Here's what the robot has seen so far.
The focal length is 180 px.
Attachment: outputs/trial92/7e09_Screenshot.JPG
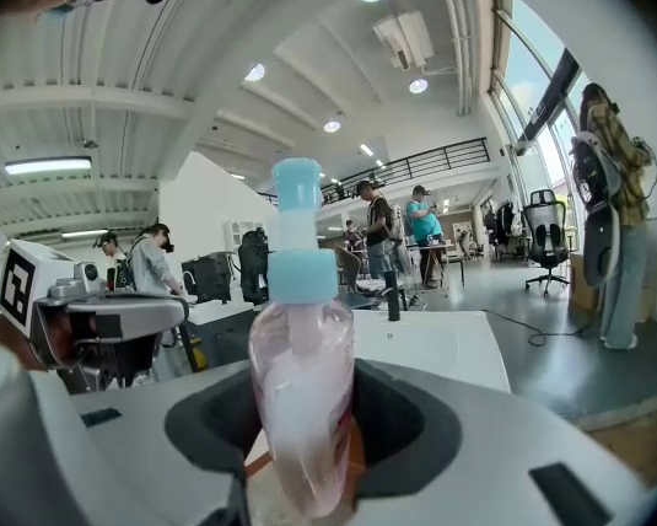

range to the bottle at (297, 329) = 5cm
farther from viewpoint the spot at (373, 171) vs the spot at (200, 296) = the spot at (373, 171)
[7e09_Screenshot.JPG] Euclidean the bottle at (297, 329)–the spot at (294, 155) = 860cm
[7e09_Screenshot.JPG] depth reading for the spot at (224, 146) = 584cm
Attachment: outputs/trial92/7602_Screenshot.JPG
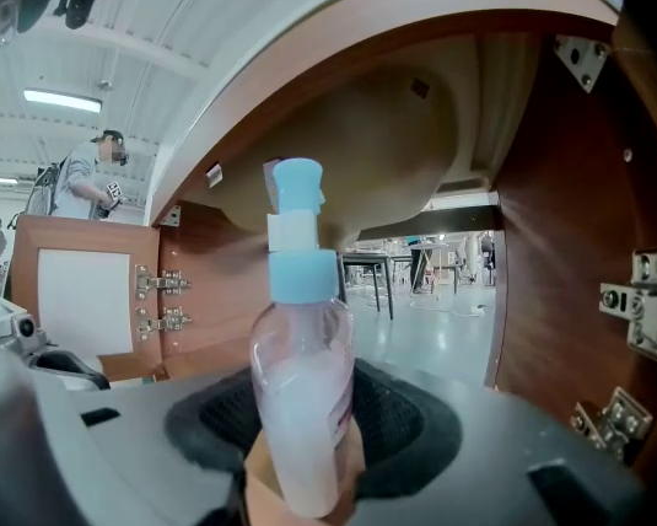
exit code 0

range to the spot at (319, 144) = 16cm
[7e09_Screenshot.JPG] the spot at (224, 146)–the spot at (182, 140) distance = 586cm
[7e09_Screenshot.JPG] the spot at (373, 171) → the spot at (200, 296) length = 634cm
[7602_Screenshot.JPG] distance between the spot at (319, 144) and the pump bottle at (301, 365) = 18cm
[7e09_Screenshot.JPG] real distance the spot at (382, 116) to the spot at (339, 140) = 176cm
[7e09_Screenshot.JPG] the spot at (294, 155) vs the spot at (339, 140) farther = the spot at (294, 155)
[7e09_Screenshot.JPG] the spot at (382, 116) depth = 527cm
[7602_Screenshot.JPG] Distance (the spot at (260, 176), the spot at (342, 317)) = 21cm
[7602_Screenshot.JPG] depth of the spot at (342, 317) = 6cm
